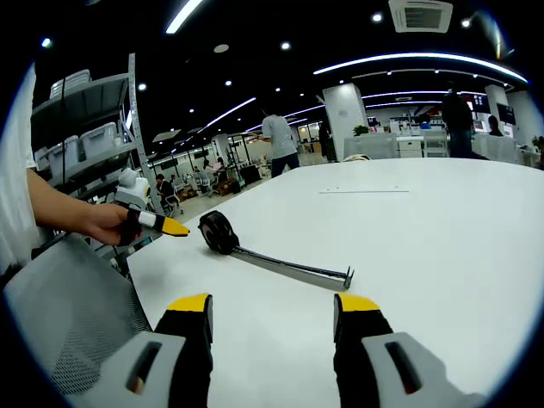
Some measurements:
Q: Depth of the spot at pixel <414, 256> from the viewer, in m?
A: Roughly 0.20 m
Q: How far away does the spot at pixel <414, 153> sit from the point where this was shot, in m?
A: Roughly 2.18 m
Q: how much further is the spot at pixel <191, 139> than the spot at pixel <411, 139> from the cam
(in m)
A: Roughly 3.10 m
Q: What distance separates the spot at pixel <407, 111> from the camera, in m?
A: Roughly 4.45 m
